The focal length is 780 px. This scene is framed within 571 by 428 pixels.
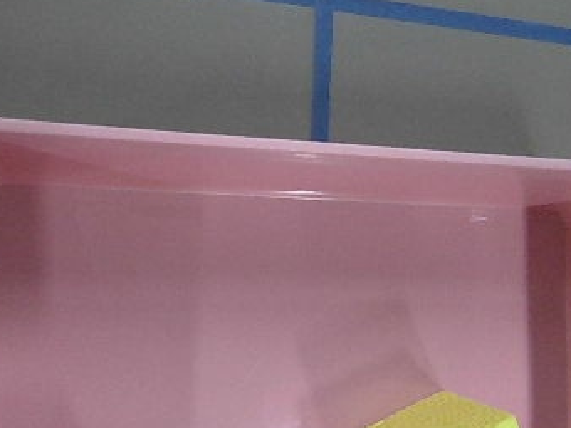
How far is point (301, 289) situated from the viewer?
382mm

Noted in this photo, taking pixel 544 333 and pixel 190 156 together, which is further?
pixel 544 333

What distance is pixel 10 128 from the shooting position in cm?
24.9

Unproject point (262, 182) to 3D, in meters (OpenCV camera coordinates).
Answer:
(-0.010, -0.014, 0.346)

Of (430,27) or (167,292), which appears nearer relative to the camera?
(167,292)

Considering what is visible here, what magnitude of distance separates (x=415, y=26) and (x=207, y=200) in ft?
0.492

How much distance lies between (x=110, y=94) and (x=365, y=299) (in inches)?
6.28

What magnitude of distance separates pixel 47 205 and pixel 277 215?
107 millimetres

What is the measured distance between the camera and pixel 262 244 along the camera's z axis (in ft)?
1.237

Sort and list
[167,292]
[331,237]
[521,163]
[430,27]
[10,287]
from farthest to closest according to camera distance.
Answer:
1. [430,27]
2. [331,237]
3. [167,292]
4. [10,287]
5. [521,163]

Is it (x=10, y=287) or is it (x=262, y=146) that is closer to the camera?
(x=262, y=146)

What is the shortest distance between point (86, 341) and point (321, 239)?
0.396ft

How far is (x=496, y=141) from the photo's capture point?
0.428 m

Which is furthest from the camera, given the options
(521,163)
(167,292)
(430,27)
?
(430,27)

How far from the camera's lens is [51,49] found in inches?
13.81

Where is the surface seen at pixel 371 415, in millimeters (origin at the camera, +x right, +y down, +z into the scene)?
(43, 100, 391)

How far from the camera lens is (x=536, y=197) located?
1.295ft

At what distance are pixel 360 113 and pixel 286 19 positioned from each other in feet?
0.200

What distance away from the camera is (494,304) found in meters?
0.418

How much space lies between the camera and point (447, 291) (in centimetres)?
40.9

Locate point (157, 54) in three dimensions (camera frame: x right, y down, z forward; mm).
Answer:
(-61, -76, 367)

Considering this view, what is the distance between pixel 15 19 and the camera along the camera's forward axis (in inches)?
13.63

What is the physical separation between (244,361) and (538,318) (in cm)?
16.8
